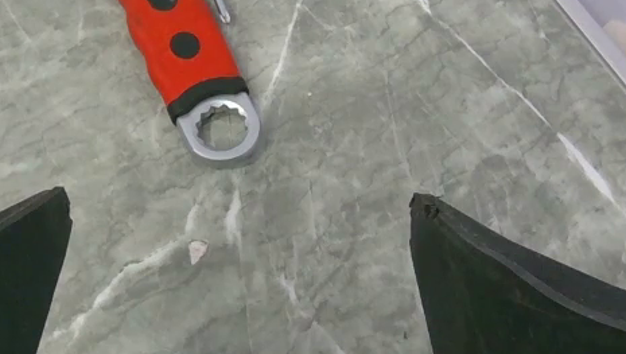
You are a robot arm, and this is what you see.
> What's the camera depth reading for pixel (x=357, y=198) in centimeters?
23.1
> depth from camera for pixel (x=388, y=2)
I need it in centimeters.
27.7
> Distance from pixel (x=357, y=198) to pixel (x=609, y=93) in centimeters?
12.5
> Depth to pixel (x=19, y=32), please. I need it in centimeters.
25.0
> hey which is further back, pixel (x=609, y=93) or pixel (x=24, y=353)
pixel (x=609, y=93)
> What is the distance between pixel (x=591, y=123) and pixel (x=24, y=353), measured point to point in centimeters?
23.3
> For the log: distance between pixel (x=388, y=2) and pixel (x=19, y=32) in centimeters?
17.2
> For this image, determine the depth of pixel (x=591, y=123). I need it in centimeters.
25.7
